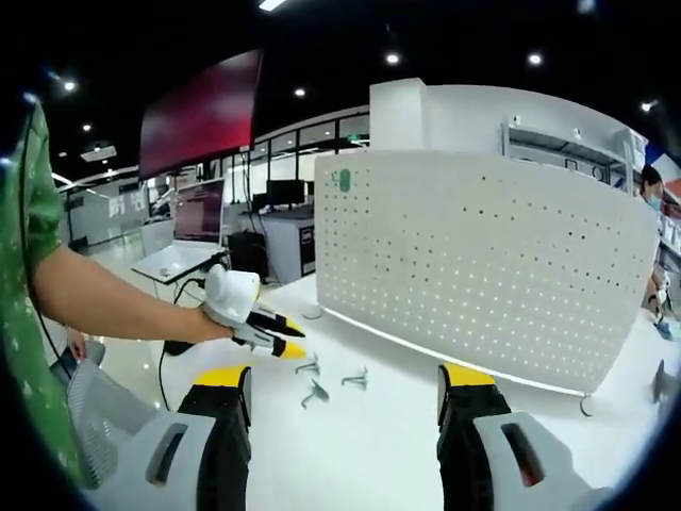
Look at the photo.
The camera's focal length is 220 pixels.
Operator: i need the depth for the spot at pixel [433, 413]
In millimeters, please. Answer in JSON.
Robot: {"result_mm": 266}
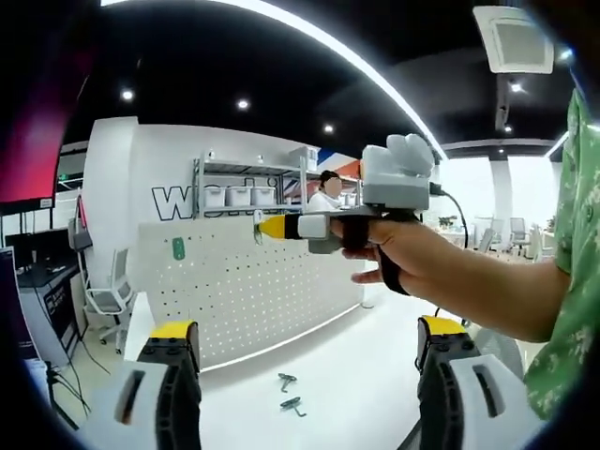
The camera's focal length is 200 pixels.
Operator: i need the depth for the spot at pixel [322, 87]
In millimeters, please. Answer in JSON.
Robot: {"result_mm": 2347}
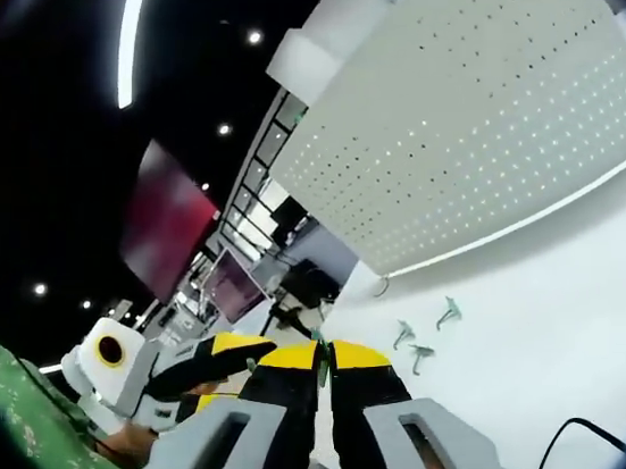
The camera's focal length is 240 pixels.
Operator: i need the depth for the spot at pixel [511, 262]
In millimeters, please. Answer in JSON.
Robot: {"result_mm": 262}
